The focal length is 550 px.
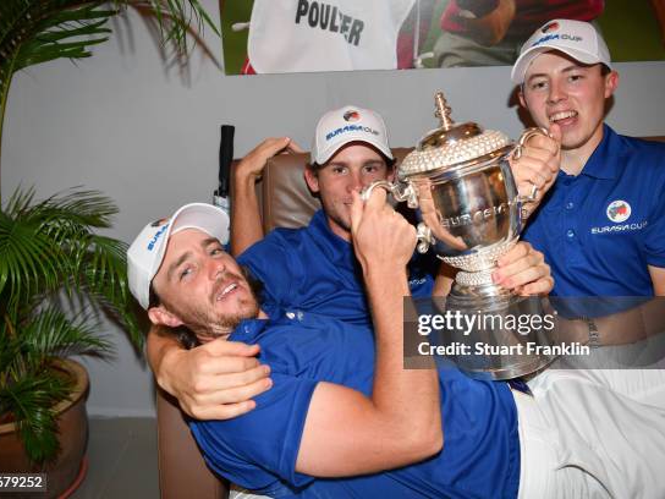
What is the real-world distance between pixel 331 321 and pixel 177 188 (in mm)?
1150

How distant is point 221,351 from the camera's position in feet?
3.64

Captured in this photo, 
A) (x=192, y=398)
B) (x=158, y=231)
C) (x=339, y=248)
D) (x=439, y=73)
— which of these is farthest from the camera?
(x=439, y=73)

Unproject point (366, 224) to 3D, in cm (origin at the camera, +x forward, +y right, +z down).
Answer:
(95, 6, -4)

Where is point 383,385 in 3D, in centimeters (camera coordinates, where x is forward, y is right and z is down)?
(101, 9, 25)

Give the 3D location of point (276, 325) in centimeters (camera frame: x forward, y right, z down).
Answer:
(134, -13, 19)

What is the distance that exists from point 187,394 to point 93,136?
1439 mm

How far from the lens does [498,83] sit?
2109 millimetres

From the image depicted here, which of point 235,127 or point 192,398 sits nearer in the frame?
point 192,398

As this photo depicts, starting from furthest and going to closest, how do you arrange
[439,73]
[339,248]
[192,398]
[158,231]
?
[439,73]
[339,248]
[158,231]
[192,398]

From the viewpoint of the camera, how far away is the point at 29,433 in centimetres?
170

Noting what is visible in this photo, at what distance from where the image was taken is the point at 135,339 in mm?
1891

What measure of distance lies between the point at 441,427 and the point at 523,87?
41.3 inches

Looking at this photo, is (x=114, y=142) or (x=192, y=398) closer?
(x=192, y=398)

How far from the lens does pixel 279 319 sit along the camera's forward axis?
1399 mm

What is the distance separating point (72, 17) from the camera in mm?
1740

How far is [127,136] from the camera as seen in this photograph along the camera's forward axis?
218cm

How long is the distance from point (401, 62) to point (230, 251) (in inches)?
37.7

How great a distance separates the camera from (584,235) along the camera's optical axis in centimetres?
155

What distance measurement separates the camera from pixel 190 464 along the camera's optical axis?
4.33 feet

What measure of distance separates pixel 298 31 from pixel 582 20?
103cm

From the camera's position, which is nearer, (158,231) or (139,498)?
(158,231)

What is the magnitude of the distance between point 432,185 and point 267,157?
3.11ft
